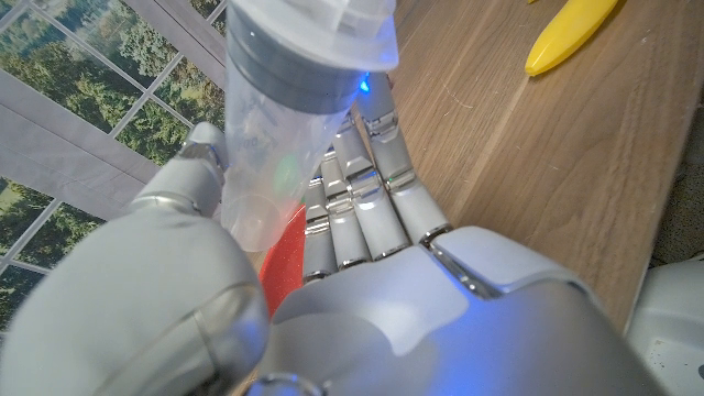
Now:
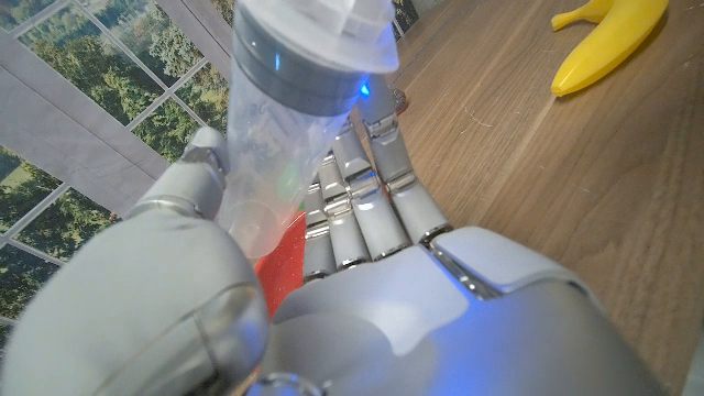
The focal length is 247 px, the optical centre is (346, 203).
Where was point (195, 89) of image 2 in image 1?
[174, 87]
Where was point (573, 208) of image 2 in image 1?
[544, 185]
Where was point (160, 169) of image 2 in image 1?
[150, 174]
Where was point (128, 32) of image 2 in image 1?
[94, 33]
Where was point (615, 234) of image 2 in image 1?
[578, 207]
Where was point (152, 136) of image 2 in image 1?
[137, 141]
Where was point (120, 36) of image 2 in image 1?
[87, 39]
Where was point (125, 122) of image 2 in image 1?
[108, 130]
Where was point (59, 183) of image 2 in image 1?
[51, 199]
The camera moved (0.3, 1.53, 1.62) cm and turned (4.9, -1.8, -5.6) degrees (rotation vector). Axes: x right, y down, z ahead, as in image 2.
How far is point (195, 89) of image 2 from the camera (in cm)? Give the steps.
Same point in image 1: (174, 87)
Lens distortion: small, but non-square pixels can throw off triangulation
Depth ~ 59.1 cm
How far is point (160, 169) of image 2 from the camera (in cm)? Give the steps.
Same point in image 1: (150, 174)
Lens distortion: small
Corrected for the turn = (150, 174) rotated by (-4.9, 1.8, 5.6) degrees = (167, 178)
Parallax in y = 178 - 169 = 9 px, too small to triangulate
Depth ~ 57.4 cm
